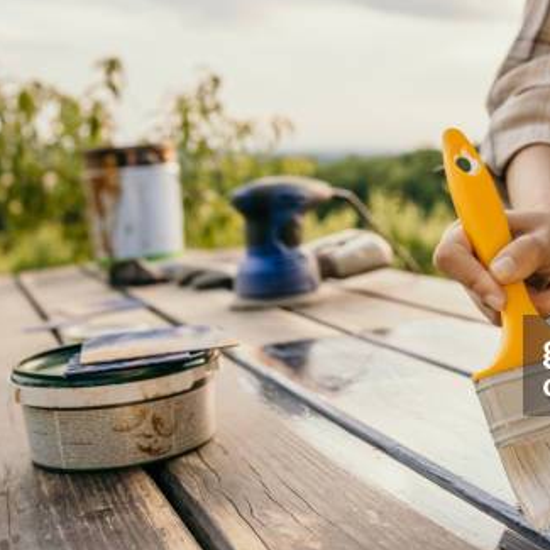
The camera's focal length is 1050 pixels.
Query: Could you tell me how long the paint can lid at (107, 385) is in the real world? Answer in a sentence.
Result: Tip to tip, the paint can lid at (107, 385) measures about 5.5 inches.
Query: The paint brush at (542, 440) or the open paint can at (114, 410): which one is farther away from the camera? Answer in a sentence.
Result: Of the paint brush at (542, 440) and the open paint can at (114, 410), the more remote from the camera is the open paint can.
Query: How long is the yellow brush handle, measured along its longest visible side? Answer in a sentence.
Result: The length of the yellow brush handle is about 5.9 inches.
Query: How long is the open paint can at (114, 410), measured along its longest visible side? Answer in a sentence.
Result: The longest side of the open paint can at (114, 410) is approximately 5.1 inches.
